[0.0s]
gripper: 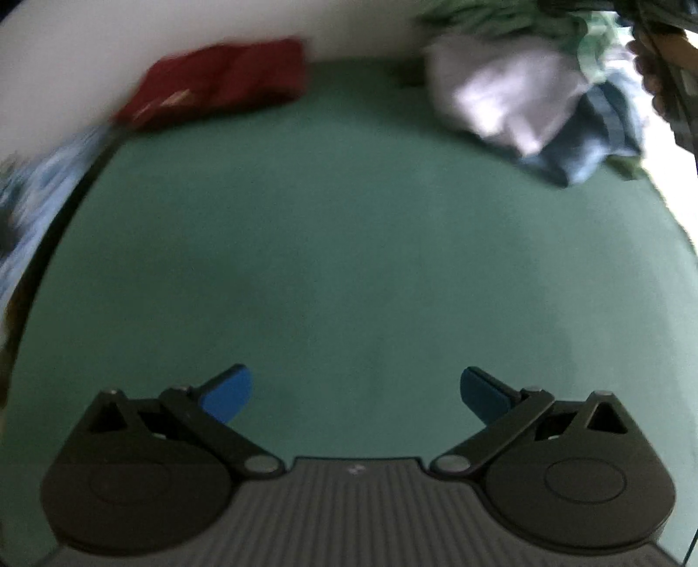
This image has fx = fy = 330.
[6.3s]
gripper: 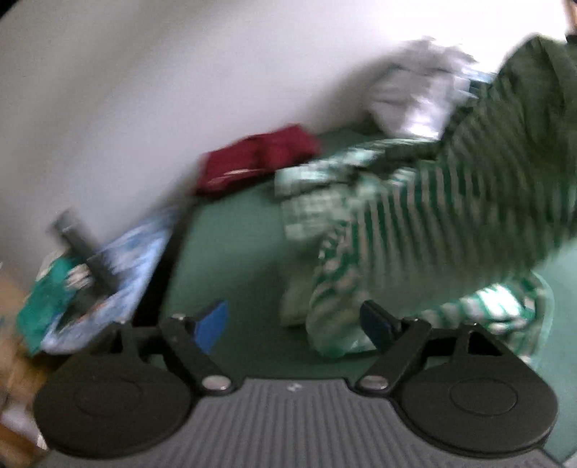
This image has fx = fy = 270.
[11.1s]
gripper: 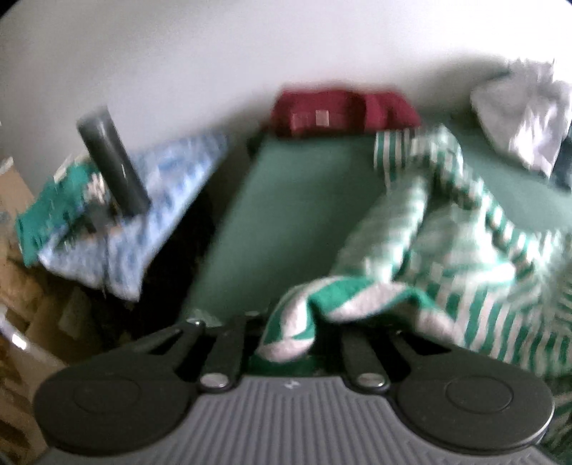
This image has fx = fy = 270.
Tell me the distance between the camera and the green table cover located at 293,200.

approximately 0.342 metres

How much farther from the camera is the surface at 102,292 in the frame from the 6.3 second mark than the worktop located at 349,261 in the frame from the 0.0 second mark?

0.256 metres

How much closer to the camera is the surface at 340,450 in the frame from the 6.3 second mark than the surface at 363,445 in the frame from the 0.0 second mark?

0.110 metres

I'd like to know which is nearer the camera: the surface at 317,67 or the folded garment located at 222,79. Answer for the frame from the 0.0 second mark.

the folded garment located at 222,79

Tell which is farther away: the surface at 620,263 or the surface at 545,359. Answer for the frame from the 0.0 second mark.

the surface at 620,263

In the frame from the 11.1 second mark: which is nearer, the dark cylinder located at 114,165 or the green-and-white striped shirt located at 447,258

the green-and-white striped shirt

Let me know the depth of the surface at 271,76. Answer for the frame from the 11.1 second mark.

approximately 0.555 metres

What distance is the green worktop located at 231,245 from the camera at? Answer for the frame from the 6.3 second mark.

approximately 0.403 metres

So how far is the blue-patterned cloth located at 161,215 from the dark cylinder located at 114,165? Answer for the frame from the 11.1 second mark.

approximately 0.119 metres

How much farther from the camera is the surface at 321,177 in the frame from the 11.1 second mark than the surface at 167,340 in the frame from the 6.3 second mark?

0.292 metres

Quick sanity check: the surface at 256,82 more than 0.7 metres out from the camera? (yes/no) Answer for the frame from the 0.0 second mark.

no

